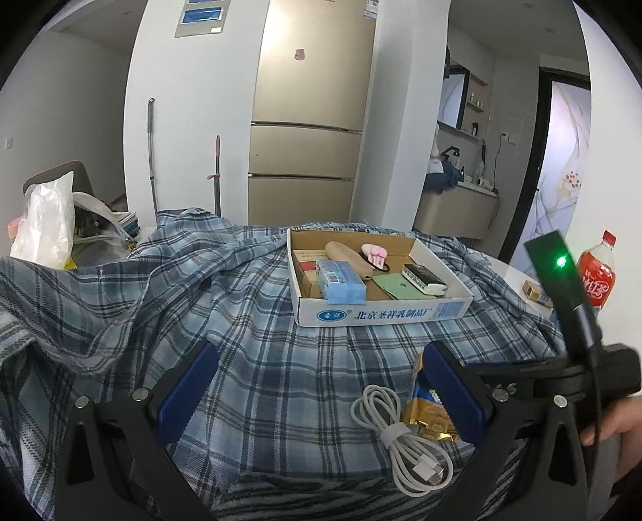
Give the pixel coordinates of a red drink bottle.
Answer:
(598, 273)

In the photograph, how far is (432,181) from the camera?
1366 mm

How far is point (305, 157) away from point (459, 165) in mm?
1549

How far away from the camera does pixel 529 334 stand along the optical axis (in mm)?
267

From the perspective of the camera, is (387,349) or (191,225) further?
(191,225)

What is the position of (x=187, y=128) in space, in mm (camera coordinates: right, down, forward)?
(-855, -910, 1212)

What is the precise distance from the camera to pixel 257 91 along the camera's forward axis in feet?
2.769

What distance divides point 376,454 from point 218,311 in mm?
201

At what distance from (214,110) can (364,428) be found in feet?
5.546

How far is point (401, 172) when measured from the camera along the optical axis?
1303 mm

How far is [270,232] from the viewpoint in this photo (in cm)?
45.2

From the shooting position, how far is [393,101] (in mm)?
1174

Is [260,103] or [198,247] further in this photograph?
[260,103]

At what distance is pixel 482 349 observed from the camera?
261mm

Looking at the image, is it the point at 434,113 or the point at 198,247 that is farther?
the point at 434,113

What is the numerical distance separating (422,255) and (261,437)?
38.2 cm

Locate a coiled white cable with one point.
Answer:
(401, 433)

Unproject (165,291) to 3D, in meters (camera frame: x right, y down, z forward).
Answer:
(-0.179, 0.025, 0.243)

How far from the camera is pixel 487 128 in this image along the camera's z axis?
1.635 m
